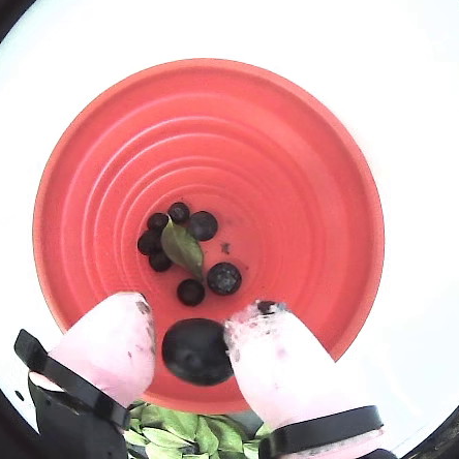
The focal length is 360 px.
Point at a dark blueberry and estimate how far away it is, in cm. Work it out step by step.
Pixel: (223, 277)
Opposite edges: (207, 279), (241, 279)
Apparent size = 241 - 207 = 34 px
Real size: about 1.9 cm
Distance from the camera = focal length * real size / apparent size = 360 * 1.9 / 34 = 20.1 cm
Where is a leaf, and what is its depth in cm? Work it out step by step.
Pixel: (180, 246)
Opposite edges: (173, 262), (196, 241)
Apparent size = sqrt((196 - 173)^2 + (262 - 241)^2) = 31 px
Real size: about 1.9 cm
Distance from the camera = focal length * real size / apparent size = 360 * 1.9 / 31 = 22.1 cm
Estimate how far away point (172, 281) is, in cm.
21.1
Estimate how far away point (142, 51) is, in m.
0.207
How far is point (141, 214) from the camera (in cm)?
21.7
